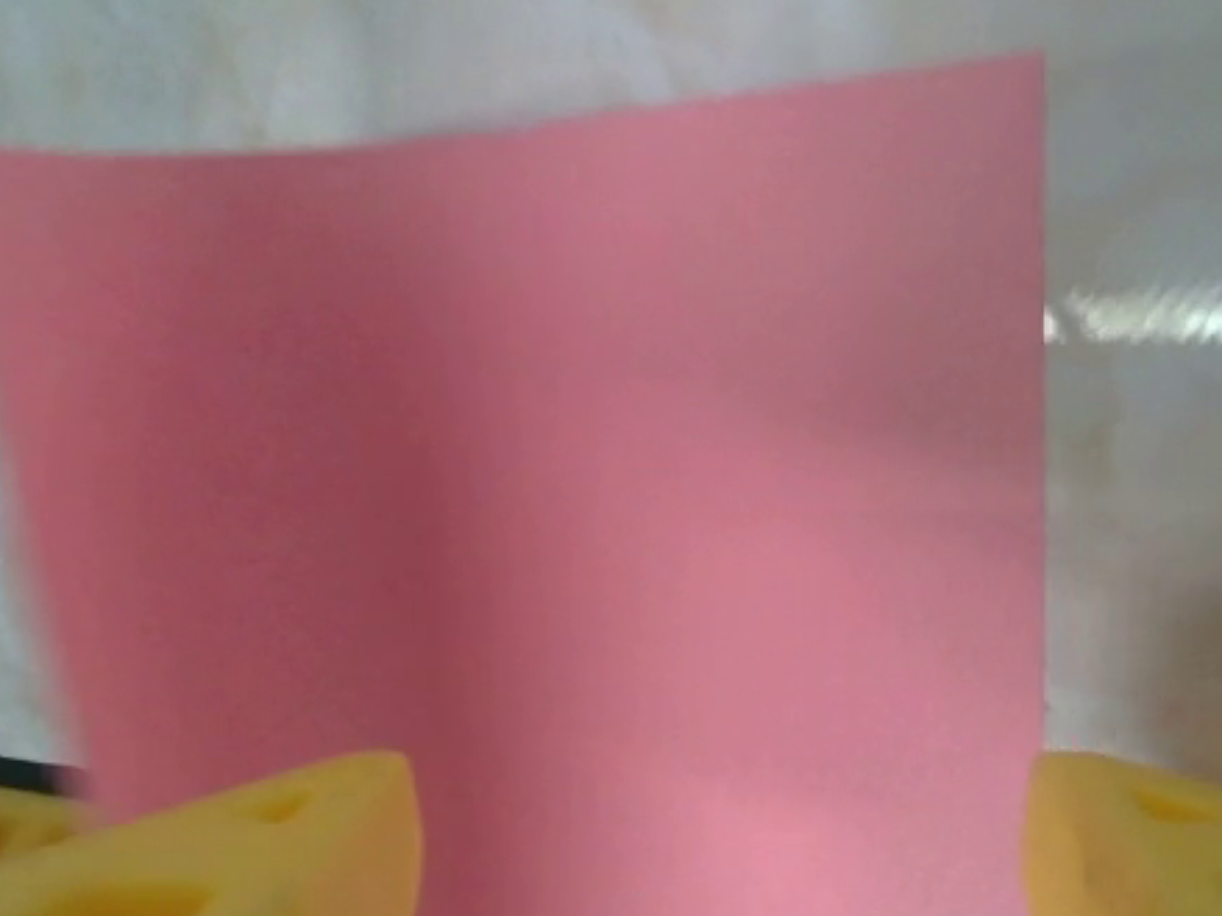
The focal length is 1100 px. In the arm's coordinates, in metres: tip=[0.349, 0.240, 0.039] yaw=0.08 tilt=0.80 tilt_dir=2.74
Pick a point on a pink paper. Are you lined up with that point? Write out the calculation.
Pink paper: pixel (583, 463)
Going straight down, the gripper lands at: (910, 702)
Gap right in the image ≈ -0.049 m
Gap up in the image ≈ 0.020 m
Image right, in the arm's axes = (cos(yaw), sin(yaw)) = (cos(0.08), sin(0.08)) = (0.997, 0.080)
Image up, in the arm's axes = (-sin(yaw), cos(yaw)) = (-0.080, 0.997)
Move = gap right · image right + gap up · image up = -0.049 · (0.997, 0.080) + 0.020 · (-0.080, 0.997) = (-0.050, 0.016) m
New position = tip + move = (0.349, 0.240) + (-0.050, 0.016) = (0.299, 0.256) m
Distance to move = √((-0.050)² + 0.016²) = 0.052 m
Lined up (within 0.02 m)? 0.052 ≥ 0.02, so no
